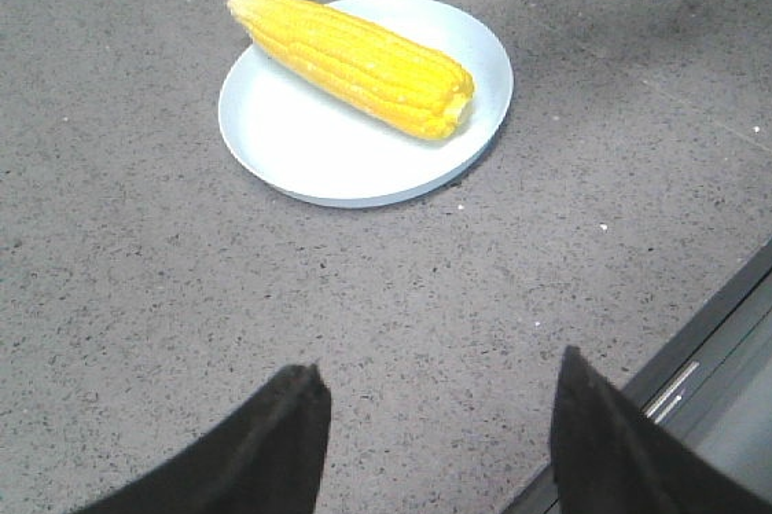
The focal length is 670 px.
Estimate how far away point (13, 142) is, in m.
0.445
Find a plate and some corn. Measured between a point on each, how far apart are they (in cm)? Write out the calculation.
Plate: pixel (297, 138), depth ≈ 42.0 cm
Corn: pixel (399, 80), depth ≈ 38.4 cm
Offset across the image ≈ 7.1 cm
Depth offset = 42.0 - 38.4 = 3.6 cm
Straight-line distance = √(offset across the image² + depth offset²) = √(7.1² + 3.6²) = 8.0 cm
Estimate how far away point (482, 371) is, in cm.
32.4
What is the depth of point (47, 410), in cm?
33.1
